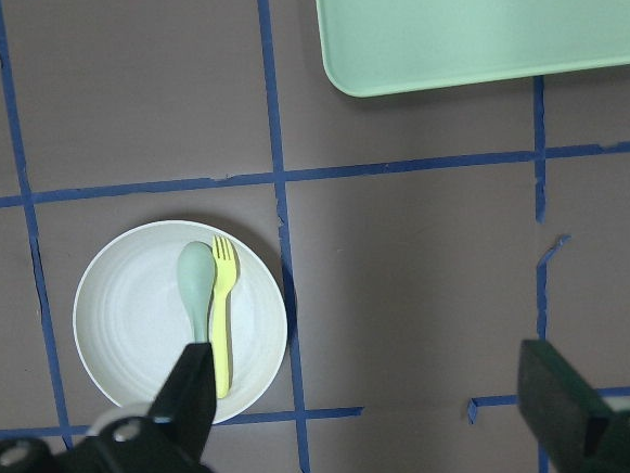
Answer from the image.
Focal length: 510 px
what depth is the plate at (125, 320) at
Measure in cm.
49.9 cm.
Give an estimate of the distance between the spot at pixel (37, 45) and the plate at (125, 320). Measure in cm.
26.4 cm.
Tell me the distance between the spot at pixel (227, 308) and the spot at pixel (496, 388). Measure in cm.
27.5 cm.
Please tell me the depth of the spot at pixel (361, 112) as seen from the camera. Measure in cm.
45.6 cm.
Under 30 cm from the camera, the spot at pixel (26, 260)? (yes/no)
No.
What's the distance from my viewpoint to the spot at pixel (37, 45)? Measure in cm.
45.8 cm.
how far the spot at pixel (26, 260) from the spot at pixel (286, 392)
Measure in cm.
28.2 cm.
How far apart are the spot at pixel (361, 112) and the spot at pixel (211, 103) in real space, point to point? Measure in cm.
13.5 cm.
